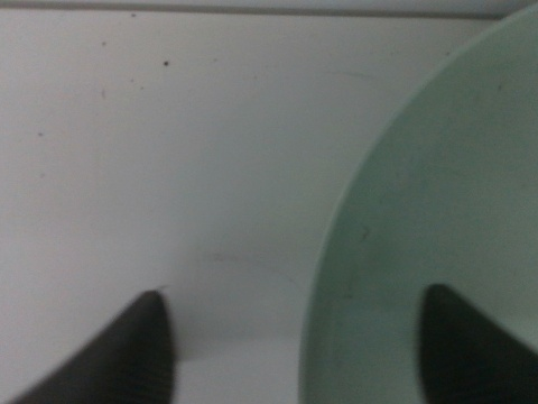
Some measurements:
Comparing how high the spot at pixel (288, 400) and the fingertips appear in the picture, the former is lower.
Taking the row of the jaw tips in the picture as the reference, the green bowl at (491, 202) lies above it.
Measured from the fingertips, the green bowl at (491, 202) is 7 cm away.
